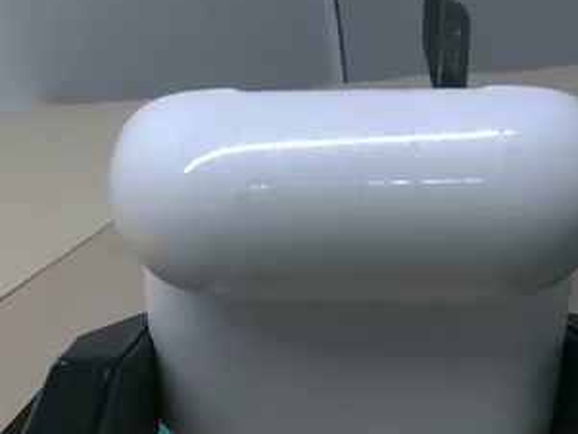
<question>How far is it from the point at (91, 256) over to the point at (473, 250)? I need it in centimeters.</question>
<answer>Around 42.8 centimeters, point to point.</answer>
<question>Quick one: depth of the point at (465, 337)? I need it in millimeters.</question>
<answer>Close to 80 millimeters.</answer>
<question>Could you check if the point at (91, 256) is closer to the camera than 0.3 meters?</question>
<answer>Nope</answer>
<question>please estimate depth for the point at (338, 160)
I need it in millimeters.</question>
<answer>Estimated at 71 millimeters.</answer>
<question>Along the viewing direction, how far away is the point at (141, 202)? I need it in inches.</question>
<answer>About 2.8 inches.</answer>
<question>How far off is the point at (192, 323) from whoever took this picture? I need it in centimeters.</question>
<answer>8.2 centimeters from the camera.</answer>
